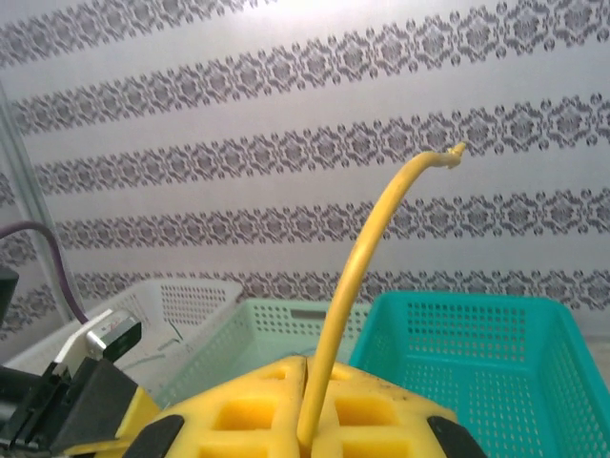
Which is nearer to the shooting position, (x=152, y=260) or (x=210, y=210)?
(x=210, y=210)

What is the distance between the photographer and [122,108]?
0.722m

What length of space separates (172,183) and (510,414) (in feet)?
2.230

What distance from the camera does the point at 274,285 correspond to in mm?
762

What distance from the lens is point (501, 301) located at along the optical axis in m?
0.542

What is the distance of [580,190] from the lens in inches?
21.68

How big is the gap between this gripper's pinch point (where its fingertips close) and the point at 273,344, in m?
0.623

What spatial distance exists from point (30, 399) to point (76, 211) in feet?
2.295

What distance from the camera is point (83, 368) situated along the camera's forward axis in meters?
0.262

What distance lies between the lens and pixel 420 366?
0.580 metres

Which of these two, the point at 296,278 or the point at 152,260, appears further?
the point at 152,260

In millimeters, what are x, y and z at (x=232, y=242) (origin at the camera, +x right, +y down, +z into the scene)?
(-147, 20, 756)

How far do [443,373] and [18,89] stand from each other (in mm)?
977

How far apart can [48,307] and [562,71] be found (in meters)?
1.115

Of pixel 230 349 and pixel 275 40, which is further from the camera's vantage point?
pixel 230 349

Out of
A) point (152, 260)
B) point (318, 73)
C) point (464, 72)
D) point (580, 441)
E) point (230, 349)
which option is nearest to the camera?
point (580, 441)

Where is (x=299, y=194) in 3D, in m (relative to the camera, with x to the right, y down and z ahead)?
(-0.010, -0.070, 0.680)

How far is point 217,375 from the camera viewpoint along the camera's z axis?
0.613 meters

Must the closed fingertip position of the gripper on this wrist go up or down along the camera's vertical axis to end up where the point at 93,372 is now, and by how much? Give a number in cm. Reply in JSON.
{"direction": "down", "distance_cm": 6.3}

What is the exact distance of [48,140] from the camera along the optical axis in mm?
800

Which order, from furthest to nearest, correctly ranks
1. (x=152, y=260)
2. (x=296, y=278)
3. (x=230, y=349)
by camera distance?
1. (x=152, y=260)
2. (x=296, y=278)
3. (x=230, y=349)

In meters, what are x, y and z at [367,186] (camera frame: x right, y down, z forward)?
(0.106, -0.079, 0.641)

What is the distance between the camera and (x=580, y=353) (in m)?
0.415

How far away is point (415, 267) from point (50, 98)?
79.7 cm

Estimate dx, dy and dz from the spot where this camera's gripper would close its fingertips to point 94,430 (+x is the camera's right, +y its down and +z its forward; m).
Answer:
(-0.136, 0.092, 0.145)

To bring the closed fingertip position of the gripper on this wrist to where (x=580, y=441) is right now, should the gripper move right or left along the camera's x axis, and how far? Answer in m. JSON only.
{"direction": "right", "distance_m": 0.275}

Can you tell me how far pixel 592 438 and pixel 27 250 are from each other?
1.043 metres
